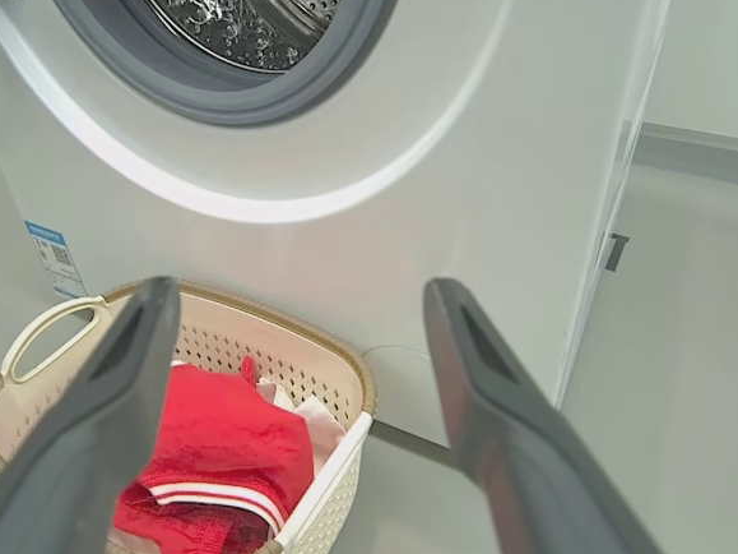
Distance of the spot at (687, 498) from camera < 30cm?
No.
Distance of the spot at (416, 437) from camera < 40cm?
No.
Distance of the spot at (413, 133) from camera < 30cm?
No.
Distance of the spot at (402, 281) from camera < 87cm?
Yes.
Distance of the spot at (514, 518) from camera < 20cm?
Yes.
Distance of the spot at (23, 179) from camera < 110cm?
Yes.
